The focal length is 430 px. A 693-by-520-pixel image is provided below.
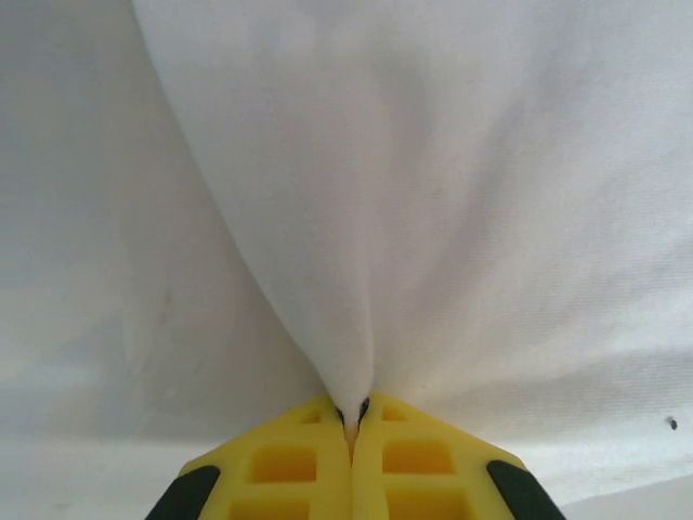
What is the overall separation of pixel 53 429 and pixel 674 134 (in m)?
0.154

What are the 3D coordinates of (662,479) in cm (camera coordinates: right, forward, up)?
(7.7, 10.3, -5.4)

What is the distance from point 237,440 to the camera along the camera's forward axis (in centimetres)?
7.1

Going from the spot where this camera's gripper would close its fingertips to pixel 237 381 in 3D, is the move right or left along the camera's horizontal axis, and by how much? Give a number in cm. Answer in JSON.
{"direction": "left", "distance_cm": 2.7}

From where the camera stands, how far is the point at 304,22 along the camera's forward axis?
0.082m

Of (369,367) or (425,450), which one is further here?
(369,367)

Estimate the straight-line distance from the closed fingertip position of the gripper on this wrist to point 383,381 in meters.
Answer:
0.011

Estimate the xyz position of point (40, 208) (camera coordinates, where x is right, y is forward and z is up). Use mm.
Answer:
(-66, 90, 11)

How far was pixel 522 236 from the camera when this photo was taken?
9.2 centimetres

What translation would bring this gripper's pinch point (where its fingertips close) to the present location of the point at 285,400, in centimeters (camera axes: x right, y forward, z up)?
(-1.6, 0.6, 0.2)

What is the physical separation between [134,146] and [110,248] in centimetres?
2.3

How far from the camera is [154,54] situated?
8.4cm

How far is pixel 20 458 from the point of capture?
0.339ft

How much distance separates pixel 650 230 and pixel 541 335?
32mm

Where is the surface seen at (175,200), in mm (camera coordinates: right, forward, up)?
(-36, 90, 12)

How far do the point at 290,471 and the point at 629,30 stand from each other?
103 mm

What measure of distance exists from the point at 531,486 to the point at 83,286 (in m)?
0.094

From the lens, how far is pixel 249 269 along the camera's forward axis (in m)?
0.093

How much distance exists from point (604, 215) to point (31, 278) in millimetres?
127

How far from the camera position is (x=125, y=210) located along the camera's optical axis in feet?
0.296

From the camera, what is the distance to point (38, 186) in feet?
0.293

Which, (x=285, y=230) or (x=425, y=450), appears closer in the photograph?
(x=425, y=450)

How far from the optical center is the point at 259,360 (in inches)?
3.83

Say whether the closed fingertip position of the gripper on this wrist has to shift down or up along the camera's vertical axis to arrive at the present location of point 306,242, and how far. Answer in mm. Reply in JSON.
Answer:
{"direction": "up", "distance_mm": 39}
